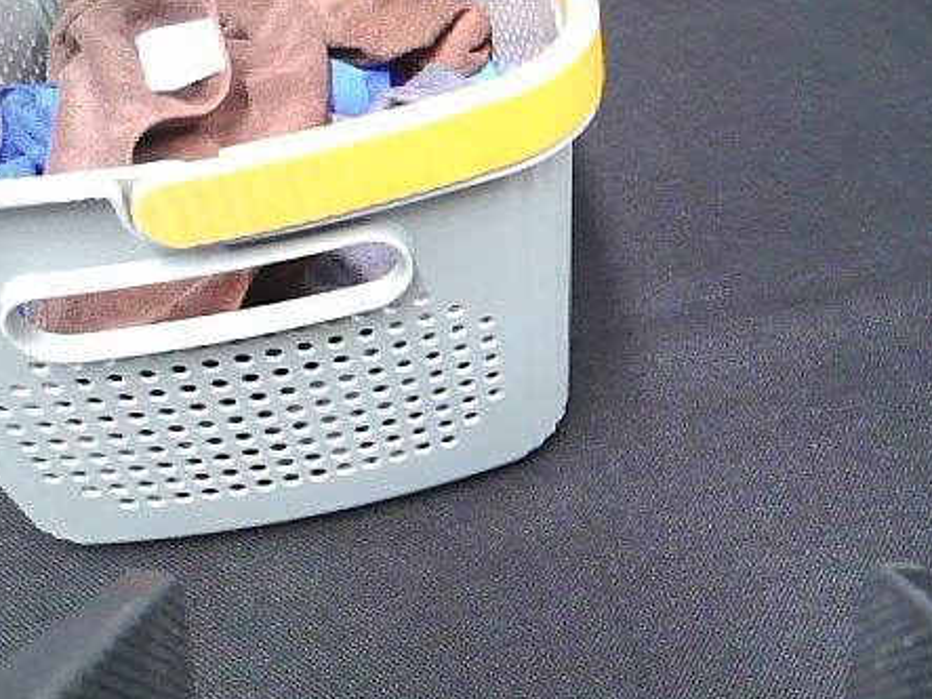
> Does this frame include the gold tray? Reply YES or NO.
NO.
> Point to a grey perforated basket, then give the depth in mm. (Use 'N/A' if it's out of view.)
column 272, row 420, 370 millimeters
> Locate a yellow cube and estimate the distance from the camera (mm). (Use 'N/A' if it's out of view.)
N/A
